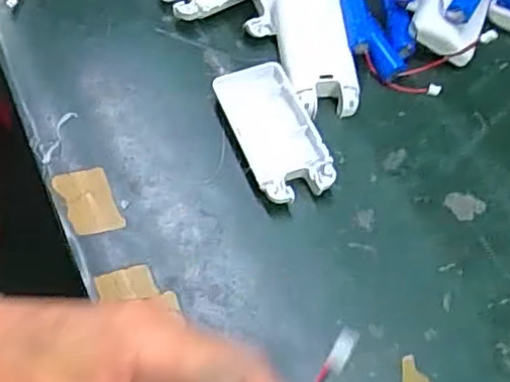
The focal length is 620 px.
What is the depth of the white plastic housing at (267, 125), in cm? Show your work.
Endpoints: (250, 67), (315, 195)
Actual span ≈ 8.7 cm
Span in the image = √((315 − 250)² + (195 − 67)²) = 144 px
Depth = focal length × actual span ÷ span in the image = 620 × 8.7 ÷ 144 = 37.5 cm
